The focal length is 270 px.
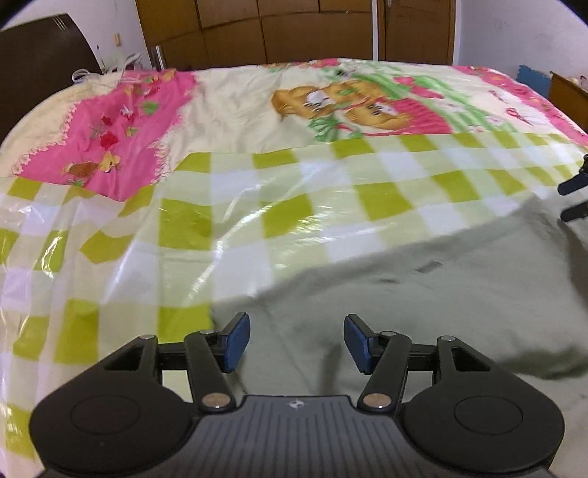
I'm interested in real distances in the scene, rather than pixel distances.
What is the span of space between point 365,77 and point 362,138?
0.375 m

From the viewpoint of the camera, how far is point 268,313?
8.13 inches

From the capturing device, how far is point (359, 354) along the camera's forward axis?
10.7 centimetres

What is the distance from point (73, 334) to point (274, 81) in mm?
744

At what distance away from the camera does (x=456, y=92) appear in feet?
1.766

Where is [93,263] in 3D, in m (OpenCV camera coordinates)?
(-0.190, 0.007, 0.205)

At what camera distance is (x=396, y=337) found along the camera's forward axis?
0.315 feet

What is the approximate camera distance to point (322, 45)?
1.542m

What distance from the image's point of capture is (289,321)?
191mm

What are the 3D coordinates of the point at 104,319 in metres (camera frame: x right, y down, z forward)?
(-0.156, 0.052, 0.179)

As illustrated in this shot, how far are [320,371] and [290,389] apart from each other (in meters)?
0.026

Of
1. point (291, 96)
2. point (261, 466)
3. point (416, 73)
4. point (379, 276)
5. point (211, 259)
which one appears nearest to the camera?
point (261, 466)

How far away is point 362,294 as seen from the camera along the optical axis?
7.95 inches

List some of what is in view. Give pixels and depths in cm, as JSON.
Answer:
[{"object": "glossy green-and-white checked sheet", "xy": [219, 205], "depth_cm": 28.2}, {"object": "cartoon-printed quilt", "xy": [257, 100], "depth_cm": 54.9}, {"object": "pale grey-green pants", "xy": [422, 293], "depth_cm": 20.2}]

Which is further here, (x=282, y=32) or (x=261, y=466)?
(x=282, y=32)

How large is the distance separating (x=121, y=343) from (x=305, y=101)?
53.7 centimetres

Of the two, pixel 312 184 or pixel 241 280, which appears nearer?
pixel 241 280

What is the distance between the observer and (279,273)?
9.60 inches
